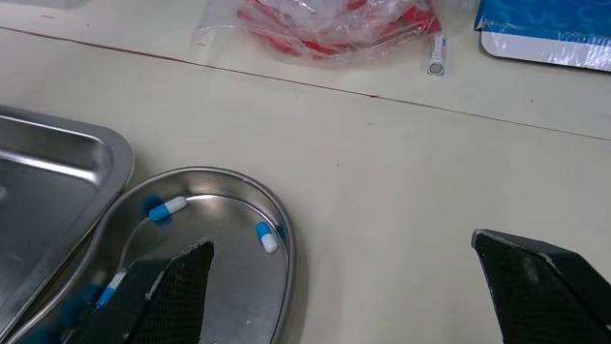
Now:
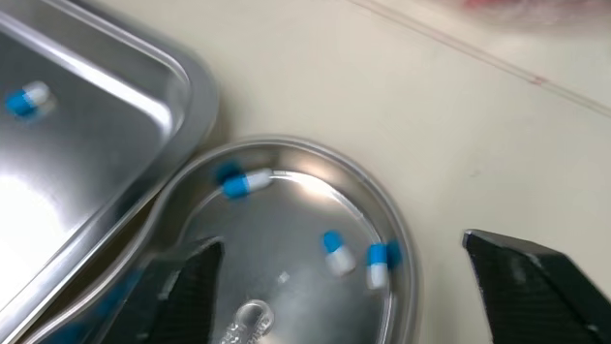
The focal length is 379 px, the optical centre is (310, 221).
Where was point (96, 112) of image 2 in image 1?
[39, 187]
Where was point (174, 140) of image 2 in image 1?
[103, 187]
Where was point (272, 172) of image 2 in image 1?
[185, 198]
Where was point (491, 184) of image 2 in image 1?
[351, 170]
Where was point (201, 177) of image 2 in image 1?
[130, 209]
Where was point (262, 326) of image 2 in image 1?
hidden
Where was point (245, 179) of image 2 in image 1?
[165, 205]
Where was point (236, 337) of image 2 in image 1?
hidden
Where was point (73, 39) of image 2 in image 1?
[12, 139]
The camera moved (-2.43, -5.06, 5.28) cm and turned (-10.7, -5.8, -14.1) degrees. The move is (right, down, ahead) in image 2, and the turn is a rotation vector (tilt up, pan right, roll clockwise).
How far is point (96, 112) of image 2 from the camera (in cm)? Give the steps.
In image 1: (39, 187)
Lens distortion: small
Without the rotation = (39, 187) rotated by (10.7, 5.8, 14.1) degrees = (106, 58)
Parallax in y = 58 - 112 = -54 px
Pixels from centre = 58 - 221 = -163 px
Depth = (focal length · move down - pixels from centre · move ahead) / parallax = (379 · (-5.06) - (-163) · 5.28) / (-54) = (-1917.74 - (-860.64)) / (-54) = -1057.1 / (-54) = 19.6 cm
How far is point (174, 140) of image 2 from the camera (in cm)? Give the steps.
In image 1: (103, 187)
Lens distortion: small
Without the rotation = (103, 187) rotated by (10.7, 5.8, 14.1) degrees = (165, 72)
Parallax in y = 72 - 140 = -68 px
Pixels from centre = 72 - 221 = -149 px
Depth = (focal length · move down - pixels from centre · move ahead) / parallax = (379 · (-5.06) - (-149) · 5.28) / (-68) = (-1917.74 - (-786.72)) / (-68) = -1131.02 / (-68) = 16.6 cm
